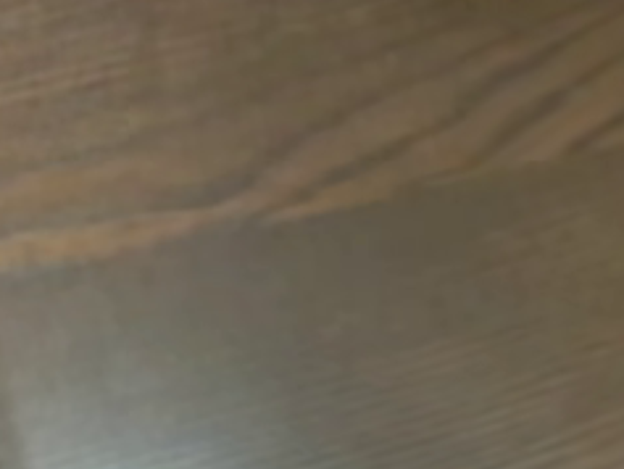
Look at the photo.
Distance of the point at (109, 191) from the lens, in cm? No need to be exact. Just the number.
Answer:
38
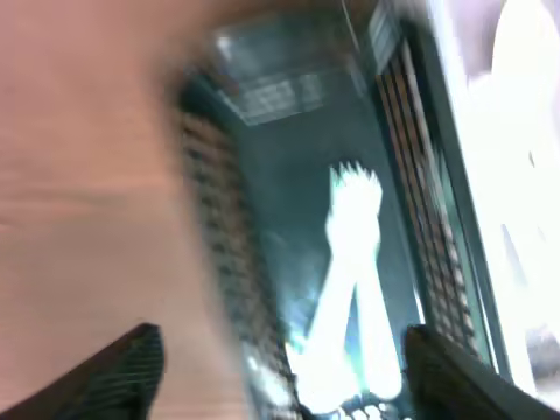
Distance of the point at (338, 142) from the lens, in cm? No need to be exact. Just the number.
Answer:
27
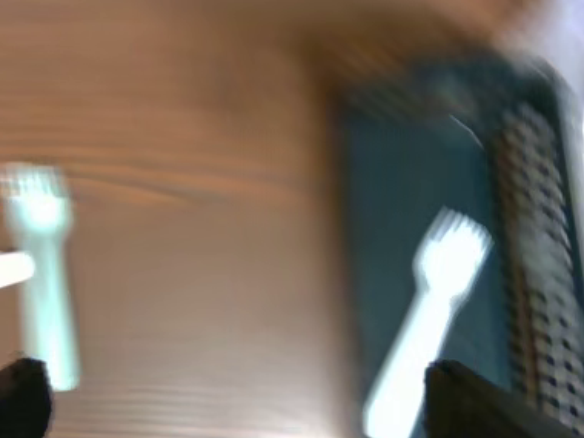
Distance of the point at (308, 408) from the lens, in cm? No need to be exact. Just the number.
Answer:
35
